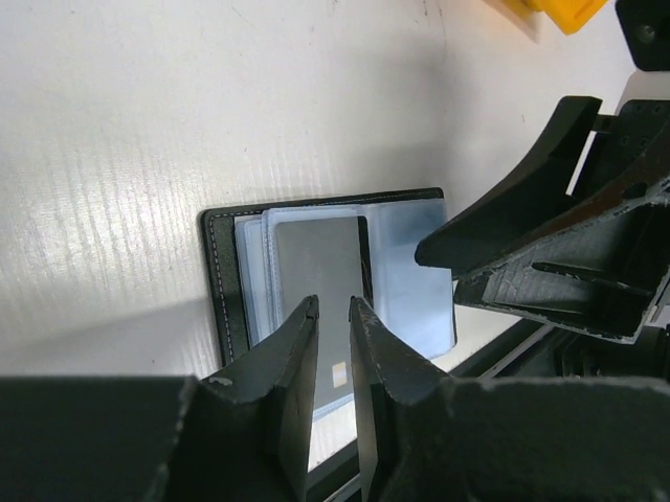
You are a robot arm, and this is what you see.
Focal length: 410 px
Operator: Work out which of the spot at <218, 186> and the spot at <375, 150> is closer to the camera. Answer in a sentence.
Robot: The spot at <218, 186> is closer to the camera.
Operator: Work out which of the spot at <67, 445> and the spot at <364, 242> is closer to the camera. Answer in a sentence.
Robot: The spot at <67, 445> is closer to the camera.
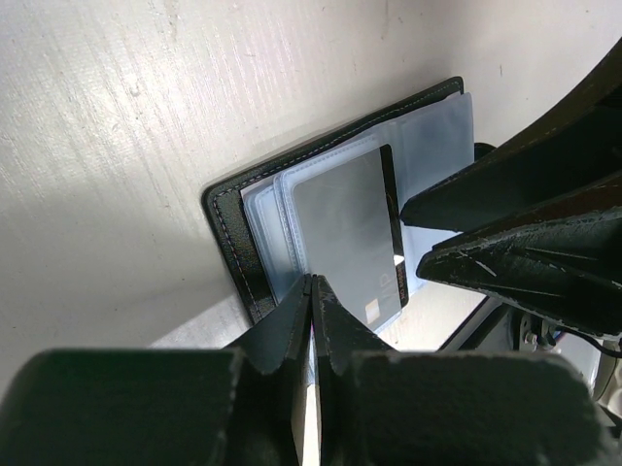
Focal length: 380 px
Operator: Work out which of the spot at <145, 342> and the spot at <17, 169> is closer to the camera. Answer in a sentence.
Robot: The spot at <17, 169> is closer to the camera.
Operator: Work out which of the spot at <515, 66> and the spot at <19, 352> is closer to the camera. Answer in a sentence.
Robot: The spot at <19, 352> is closer to the camera.
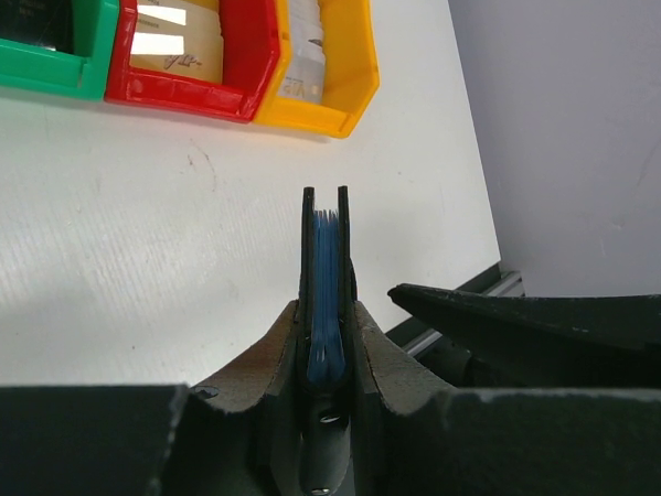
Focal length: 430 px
Operator: Work out which of the spot at <383, 61> and the spot at <328, 340> is closer to the camera. Answer in a sentence.
Robot: The spot at <328, 340> is closer to the camera.
Operator: Work out which of the spot at <262, 235> and the spot at <62, 90> is closer to the camera. Answer in a sentence.
Robot: The spot at <62, 90> is closer to the camera.
